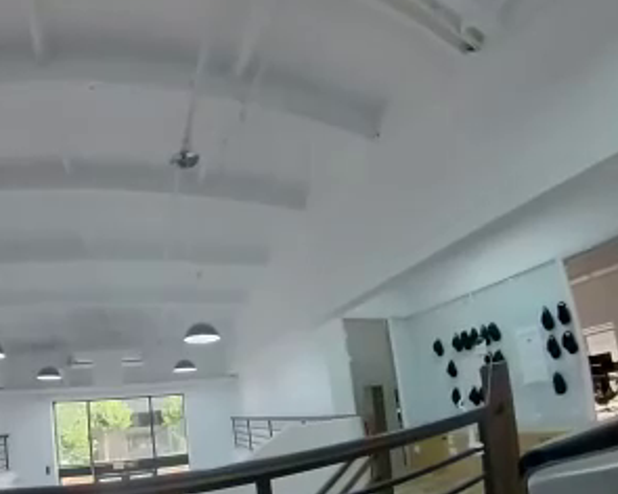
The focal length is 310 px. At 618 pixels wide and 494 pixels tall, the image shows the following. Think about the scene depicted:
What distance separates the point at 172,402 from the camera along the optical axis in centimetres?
561.5

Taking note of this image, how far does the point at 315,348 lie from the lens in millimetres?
4043

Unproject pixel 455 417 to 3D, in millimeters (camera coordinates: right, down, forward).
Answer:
(821, 881, 1454)

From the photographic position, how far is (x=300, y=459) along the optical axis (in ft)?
3.215

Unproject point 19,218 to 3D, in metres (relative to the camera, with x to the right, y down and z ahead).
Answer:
(-3.505, -0.603, 3.208)

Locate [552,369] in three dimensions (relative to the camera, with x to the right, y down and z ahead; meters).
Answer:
(2.742, 1.173, 2.850)

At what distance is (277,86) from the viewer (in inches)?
106.01

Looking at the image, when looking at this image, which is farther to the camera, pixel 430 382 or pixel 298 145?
pixel 430 382

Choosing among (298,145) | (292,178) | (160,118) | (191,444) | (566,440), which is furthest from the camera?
(191,444)

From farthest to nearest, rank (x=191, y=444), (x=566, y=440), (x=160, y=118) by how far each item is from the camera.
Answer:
(x=191, y=444) > (x=160, y=118) > (x=566, y=440)

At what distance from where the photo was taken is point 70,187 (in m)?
2.974

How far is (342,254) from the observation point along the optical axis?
3489 mm

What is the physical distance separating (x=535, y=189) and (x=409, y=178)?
1.104 m

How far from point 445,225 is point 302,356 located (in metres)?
2.852

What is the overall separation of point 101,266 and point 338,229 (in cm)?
362.4

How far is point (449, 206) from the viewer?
233.6 cm

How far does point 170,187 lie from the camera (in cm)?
349.3

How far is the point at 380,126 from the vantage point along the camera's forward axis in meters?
3.106

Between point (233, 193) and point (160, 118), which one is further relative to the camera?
point (233, 193)

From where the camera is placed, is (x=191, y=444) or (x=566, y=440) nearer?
(x=566, y=440)

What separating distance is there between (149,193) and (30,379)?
16.876 feet

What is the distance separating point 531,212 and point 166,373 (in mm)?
6419

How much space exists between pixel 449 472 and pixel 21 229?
21.055ft
